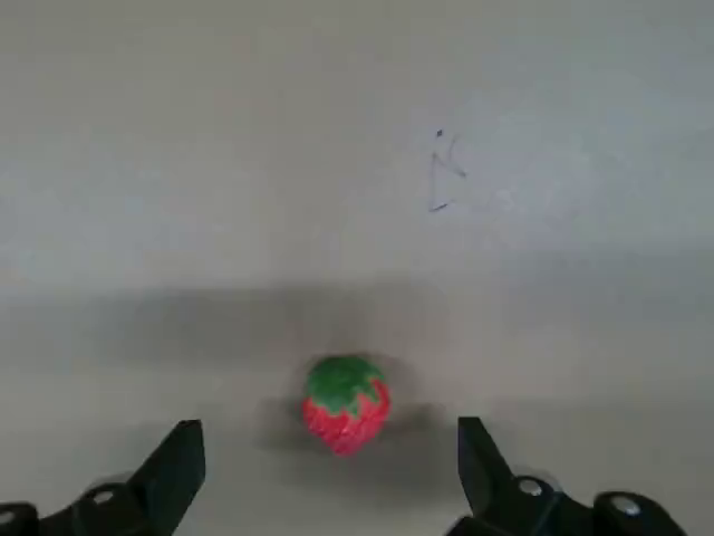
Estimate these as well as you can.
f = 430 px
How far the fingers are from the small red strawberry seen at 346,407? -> 0.010 meters, roughly.
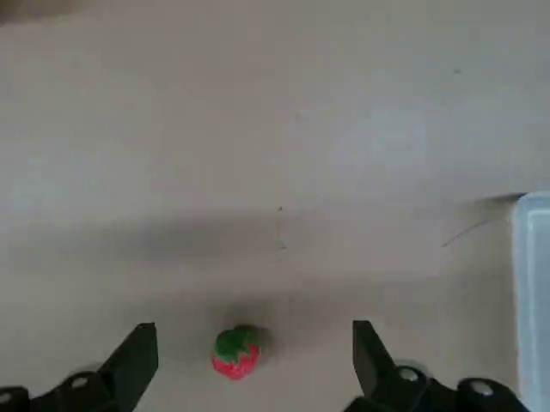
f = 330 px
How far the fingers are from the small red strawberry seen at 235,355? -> 0.085 meters, roughly.
